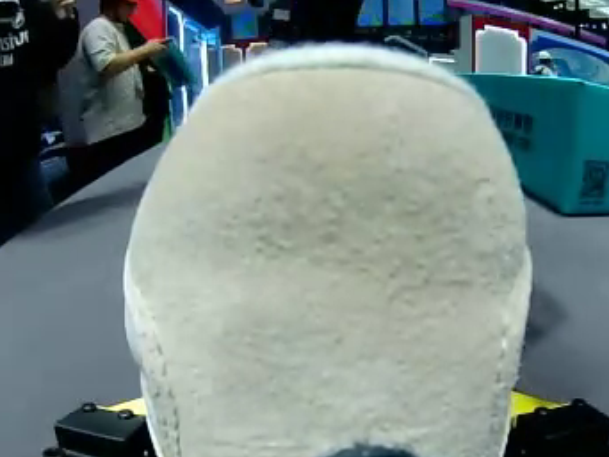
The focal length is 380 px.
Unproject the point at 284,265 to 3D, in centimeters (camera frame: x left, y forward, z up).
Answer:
(0.3, 5.1, -0.5)

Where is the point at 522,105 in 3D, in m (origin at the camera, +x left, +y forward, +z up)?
(-0.255, 0.380, 0.152)

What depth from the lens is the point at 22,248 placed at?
31.7 centimetres

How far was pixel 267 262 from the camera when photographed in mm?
51

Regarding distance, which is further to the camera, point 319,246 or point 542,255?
point 542,255

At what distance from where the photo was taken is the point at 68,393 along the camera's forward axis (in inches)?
5.62

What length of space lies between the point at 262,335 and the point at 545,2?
7629 millimetres

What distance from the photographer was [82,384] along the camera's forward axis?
150mm

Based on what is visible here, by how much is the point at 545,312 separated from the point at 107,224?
38.8 centimetres

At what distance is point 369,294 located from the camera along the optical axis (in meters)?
0.05

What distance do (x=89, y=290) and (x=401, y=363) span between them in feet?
0.82

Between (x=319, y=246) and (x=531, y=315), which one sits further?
(x=531, y=315)

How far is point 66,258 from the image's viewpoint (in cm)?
28.6

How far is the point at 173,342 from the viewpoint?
0.05m

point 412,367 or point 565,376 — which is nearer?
point 412,367

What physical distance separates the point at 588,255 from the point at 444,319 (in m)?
0.28

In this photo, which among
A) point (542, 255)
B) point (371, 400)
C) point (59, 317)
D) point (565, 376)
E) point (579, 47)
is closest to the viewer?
point (371, 400)

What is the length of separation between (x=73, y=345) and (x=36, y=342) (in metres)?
0.03

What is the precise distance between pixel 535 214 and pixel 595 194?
0.254 ft

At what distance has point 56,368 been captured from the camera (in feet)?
0.52

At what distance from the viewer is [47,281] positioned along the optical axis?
247 mm

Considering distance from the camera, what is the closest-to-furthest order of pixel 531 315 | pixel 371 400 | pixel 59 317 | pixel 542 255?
pixel 371 400
pixel 531 315
pixel 59 317
pixel 542 255

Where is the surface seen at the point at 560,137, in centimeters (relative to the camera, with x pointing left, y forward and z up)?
(-25.7, 31.4, 9.8)
